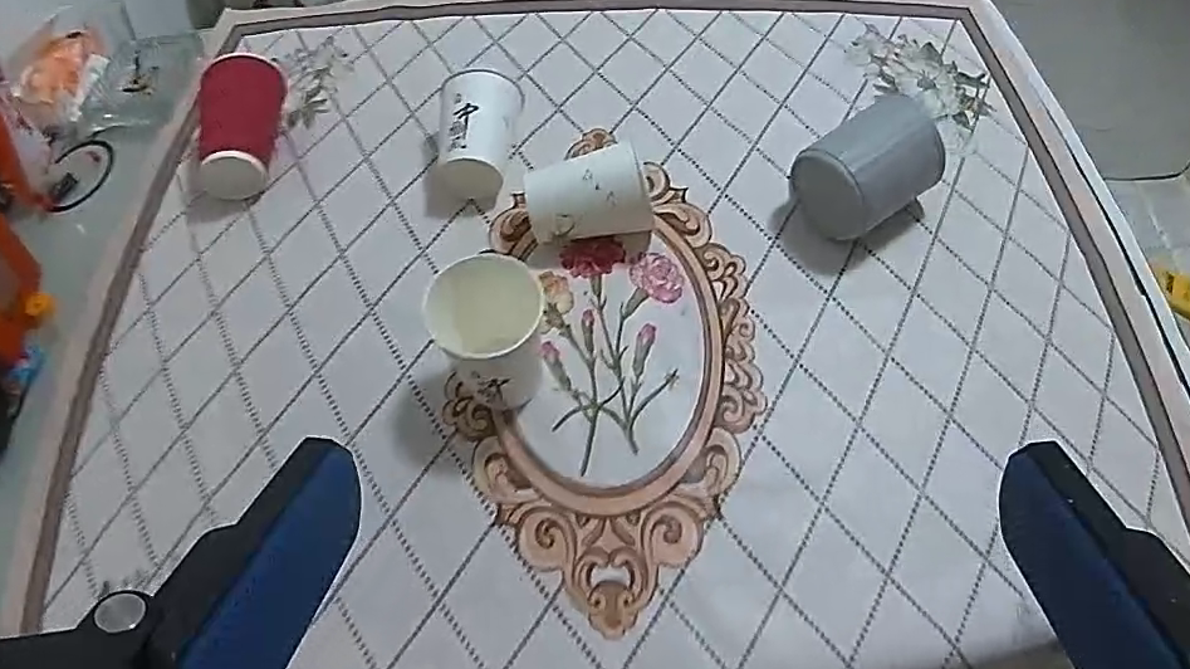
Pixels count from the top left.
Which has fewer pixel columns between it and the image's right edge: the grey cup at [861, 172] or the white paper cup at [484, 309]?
the grey cup
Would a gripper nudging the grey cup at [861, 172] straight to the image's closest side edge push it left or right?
right
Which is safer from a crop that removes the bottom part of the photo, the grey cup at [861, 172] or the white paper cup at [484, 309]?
the grey cup
